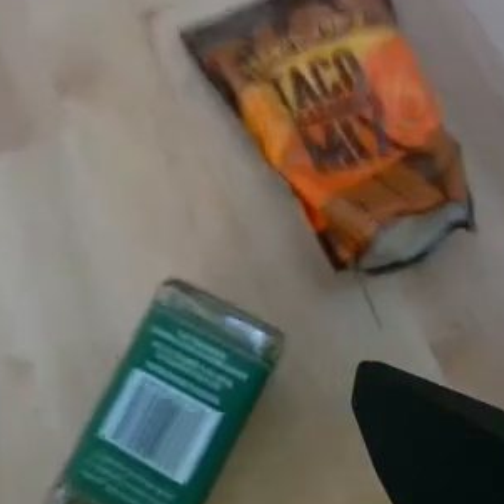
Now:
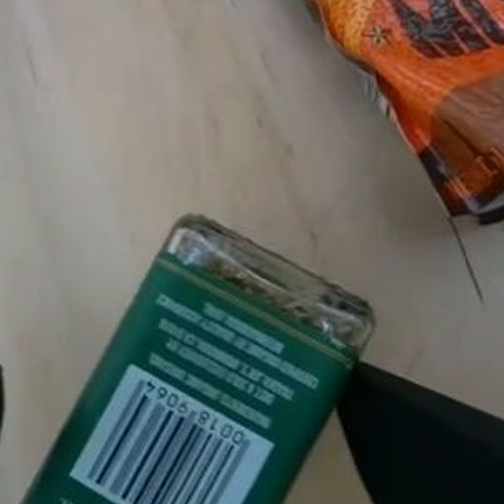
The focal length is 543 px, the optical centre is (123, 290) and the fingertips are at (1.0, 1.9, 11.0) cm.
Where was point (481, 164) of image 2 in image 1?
[350, 239]
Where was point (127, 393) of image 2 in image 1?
[132, 385]
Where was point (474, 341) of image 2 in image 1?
[377, 355]
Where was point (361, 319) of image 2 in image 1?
[273, 339]
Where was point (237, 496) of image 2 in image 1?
[200, 445]
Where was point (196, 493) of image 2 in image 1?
[175, 444]
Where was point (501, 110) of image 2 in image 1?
[358, 207]
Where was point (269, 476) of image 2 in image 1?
[220, 432]
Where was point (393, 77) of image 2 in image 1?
[301, 185]
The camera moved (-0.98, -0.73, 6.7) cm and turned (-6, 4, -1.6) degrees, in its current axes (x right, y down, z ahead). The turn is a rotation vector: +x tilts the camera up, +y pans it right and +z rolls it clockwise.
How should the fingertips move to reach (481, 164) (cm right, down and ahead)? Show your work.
In image 1: (350, 239)
Lens distortion: small
With the camera's turn undone = (350, 239) rotated by (6, -4, 1.6) degrees = (312, 189)
Shift in x = 312 − 481 = -169 px
Pixels from centre = 312 − 123 = 189 px
Depth = (focal length × move right − pixels from centre × move ahead) ÷ shift = (543 × (-0.98) − 189 × 6.7) ÷ (-169) = (-532.14 − 1266.3) ÷ (-169) = -1798.44 ÷ (-169) = 10.6 cm
Right of the camera = (x − centre x) × depth ÷ focal length = (481 − 123) × 10.6 ÷ 543 = 7.0 cm
Down from the camera = (y − centre y) × depth ÷ focal length = (164 − 290) × 10.6 ÷ 543 = -2.5 cm
Offset = (right, down, depth) − fingertips = (7.0, -2.5, 10.6) − (1.0, 1.9, 11.0) = (6.0, -4.4, -0.4) cm
Would the fingertips close on that exact spot? no
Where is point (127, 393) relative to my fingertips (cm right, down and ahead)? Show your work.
In image 1: (132, 385)
Lens distortion: small
With the camera's turn undone = (132, 385) rotated by (6, -4, 1.6) degrees = (92, 327)
Shift in y = 327 − 393 = -66 px
Pixels from centre = 327 − 290 = 37 px
Depth = (focal length × move down − pixels from centre × move ahead) ÷ shift = (543 × (-0.73) − 37 × 6.7) ÷ (-66) = (-396.39 − 247.9) ÷ (-66) = -644.29 ÷ (-66) = 9.8 cm
Right of the camera = (x − centre x) × depth ÷ focal length = (127 − 123) × 9.8 ÷ 543 = 0.1 cm
Down from the camera = (y − centre y) × depth ÷ focal length = (393 − 290) × 9.8 ÷ 543 = 1.9 cm
Offset = (right, down, depth) − fingertips = (0.1, 1.9, 9.8) − (1.0, 1.9, 11.0) = (-0.9, 0.0, -1.2) cm
Would the fingertips close on that exact spot? yes
